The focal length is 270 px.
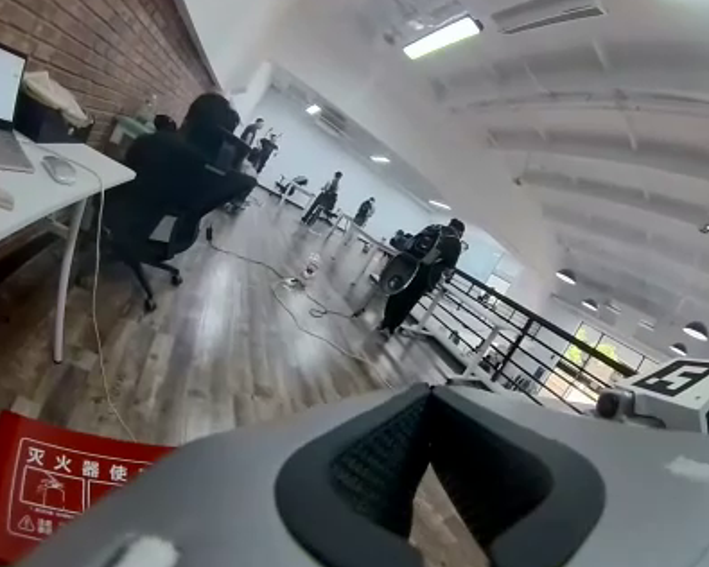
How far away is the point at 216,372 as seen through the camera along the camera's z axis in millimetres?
1320

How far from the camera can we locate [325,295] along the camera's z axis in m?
3.15

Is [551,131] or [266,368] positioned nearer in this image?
[266,368]

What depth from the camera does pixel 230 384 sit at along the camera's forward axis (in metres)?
1.30

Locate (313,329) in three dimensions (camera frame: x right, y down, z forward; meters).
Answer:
(-0.346, 0.379, 2.300)

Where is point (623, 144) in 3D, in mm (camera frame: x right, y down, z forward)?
(3540, -1884, 2190)

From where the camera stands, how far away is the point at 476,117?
374.7cm

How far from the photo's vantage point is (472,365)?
271.9 centimetres

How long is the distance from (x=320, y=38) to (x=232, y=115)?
331.2 centimetres

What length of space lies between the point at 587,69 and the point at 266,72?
14.501 ft

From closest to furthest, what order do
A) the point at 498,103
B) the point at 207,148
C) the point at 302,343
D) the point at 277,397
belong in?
the point at 207,148 < the point at 277,397 < the point at 302,343 < the point at 498,103

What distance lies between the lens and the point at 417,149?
4038mm

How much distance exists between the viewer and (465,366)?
3102 mm

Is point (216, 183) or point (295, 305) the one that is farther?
point (295, 305)

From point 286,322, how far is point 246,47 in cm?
309.4

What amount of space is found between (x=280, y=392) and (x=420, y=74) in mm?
4442

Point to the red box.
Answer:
(40,490)

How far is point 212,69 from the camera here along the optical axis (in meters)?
2.14
